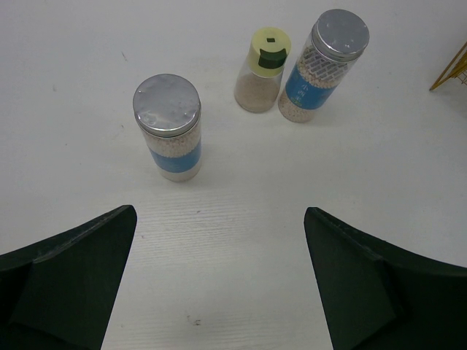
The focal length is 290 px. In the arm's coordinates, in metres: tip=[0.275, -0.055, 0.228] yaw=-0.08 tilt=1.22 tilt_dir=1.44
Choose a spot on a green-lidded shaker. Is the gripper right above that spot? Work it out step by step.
Green-lidded shaker: pixel (264, 69)
Going straight down, the gripper lands at: (206, 249)
Offset right in the image ≈ 0.059 m
Offset up in the image ≈ 0.196 m
Image right, in the arm's axes = (cos(yaw), sin(yaw)) = (cos(-0.08), sin(-0.08)) = (0.997, -0.080)
Image up, in the arm's axes = (-sin(yaw), cos(yaw)) = (0.080, 0.997)
Move = offset right × image right + offset up × image up = 0.059 × (0.997, -0.080) + 0.196 × (0.080, 0.997) = (0.075, 0.191) m
New position = tip + move = (0.275, -0.055) + (0.075, 0.191) = (0.350, 0.136) m
Length of the move = √(0.075² + 0.191²) = 0.205 m
Lined up (within 0.02 m)? 0.205 ≥ 0.02, so no
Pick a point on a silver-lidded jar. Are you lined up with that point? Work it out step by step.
Silver-lidded jar: pixel (170, 124)
Going straight down, the gripper lands at: (206, 249)
Offset right in the image ≈ -0.037 m
Offset up in the image ≈ 0.086 m
Image right, in the arm's axes = (cos(yaw), sin(yaw)) = (cos(-0.08), sin(-0.08)) = (0.997, -0.080)
Image up, in the arm's axes = (-sin(yaw), cos(yaw)) = (0.080, 0.997)
Move = offset right × image right + offset up × image up = -0.037 × (0.997, -0.080) + 0.086 × (0.080, 0.997) = (-0.030, 0.089) m
New position = tip + move = (0.275, -0.055) + (-0.030, 0.089) = (0.245, 0.034) m
Length of the move = √((-0.030)² + 0.089²) = 0.094 m
Lined up (within 0.02 m)? 0.094 ≥ 0.02, so no
